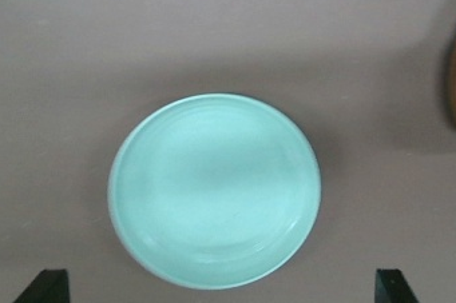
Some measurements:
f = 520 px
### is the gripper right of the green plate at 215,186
yes

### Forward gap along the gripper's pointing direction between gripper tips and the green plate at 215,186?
34cm

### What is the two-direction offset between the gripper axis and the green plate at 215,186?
3cm left, 7cm down

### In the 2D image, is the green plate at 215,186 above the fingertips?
yes

